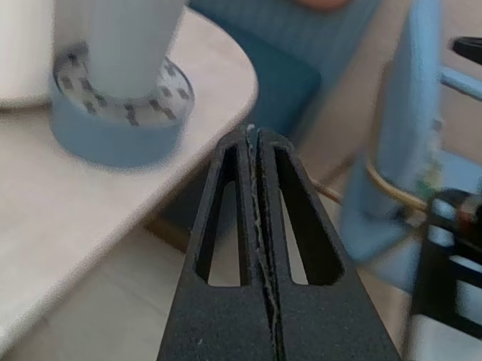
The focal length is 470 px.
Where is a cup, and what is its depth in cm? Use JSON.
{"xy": [136, 27], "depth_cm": 33.8}
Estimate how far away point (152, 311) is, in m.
1.15
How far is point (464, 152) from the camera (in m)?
1.27
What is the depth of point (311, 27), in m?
1.29
